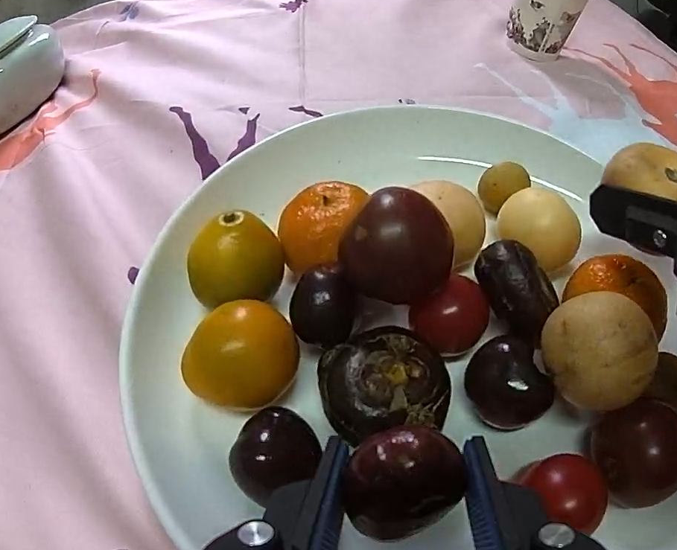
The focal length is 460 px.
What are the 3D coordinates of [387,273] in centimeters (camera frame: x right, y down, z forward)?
(1.6, -0.1, 14.9)

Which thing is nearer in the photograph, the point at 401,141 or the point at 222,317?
the point at 222,317

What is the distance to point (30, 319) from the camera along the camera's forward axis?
0.671 ft

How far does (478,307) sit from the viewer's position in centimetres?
16.2

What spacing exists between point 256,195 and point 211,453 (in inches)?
4.64

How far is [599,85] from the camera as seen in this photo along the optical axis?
0.321 meters

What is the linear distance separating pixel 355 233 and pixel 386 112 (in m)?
0.115

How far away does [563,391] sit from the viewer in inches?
5.51

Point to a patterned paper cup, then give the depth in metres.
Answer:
(547, 12), 0.311 metres

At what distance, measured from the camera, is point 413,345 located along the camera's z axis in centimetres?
15.5

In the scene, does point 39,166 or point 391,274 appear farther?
point 39,166

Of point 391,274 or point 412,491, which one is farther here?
point 391,274

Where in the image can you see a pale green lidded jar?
[3, 82]

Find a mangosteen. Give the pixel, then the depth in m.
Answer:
[383,384], 0.144 m

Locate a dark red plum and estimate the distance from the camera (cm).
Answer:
(404, 481), 9.5 cm

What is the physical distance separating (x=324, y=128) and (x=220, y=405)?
0.477 ft

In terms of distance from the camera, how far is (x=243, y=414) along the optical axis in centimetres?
16.4

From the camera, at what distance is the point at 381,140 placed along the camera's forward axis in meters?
0.234

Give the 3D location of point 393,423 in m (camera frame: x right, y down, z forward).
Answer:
(0.017, 0.047, 0.138)

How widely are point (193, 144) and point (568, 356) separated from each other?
0.803 feet

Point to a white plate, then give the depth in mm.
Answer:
[165, 336], 168 mm

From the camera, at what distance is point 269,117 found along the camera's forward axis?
0.290 m
